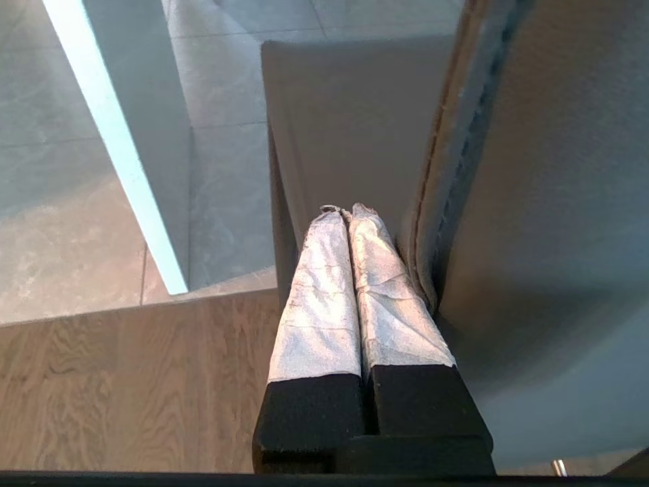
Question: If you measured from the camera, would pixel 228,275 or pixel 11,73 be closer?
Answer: pixel 228,275

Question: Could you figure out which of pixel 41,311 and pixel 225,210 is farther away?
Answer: pixel 225,210

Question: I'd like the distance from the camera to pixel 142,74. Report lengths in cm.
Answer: 74.0 centimeters

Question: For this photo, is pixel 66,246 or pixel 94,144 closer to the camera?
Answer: pixel 66,246

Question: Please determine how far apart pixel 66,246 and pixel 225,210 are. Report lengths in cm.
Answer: 37.5 centimeters

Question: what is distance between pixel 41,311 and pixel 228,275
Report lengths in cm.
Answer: 38.8 centimeters

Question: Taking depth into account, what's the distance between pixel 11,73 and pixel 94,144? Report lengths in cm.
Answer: 58.3 centimeters

